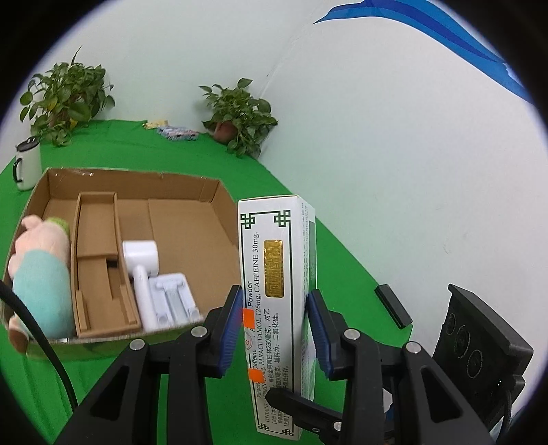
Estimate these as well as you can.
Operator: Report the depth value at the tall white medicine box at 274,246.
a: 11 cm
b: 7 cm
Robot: a
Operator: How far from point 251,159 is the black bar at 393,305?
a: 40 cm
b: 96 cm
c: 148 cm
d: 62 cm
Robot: b
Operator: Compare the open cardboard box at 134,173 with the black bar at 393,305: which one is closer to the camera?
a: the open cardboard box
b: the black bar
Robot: a
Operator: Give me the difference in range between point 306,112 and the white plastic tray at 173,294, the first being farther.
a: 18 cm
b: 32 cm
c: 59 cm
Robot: c
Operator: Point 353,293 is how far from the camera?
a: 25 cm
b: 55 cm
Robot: b
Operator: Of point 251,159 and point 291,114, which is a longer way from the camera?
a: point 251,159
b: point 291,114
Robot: a
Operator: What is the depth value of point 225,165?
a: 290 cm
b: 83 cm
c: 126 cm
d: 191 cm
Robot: b
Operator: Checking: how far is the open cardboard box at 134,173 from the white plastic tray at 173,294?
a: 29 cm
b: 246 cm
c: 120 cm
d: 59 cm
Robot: a
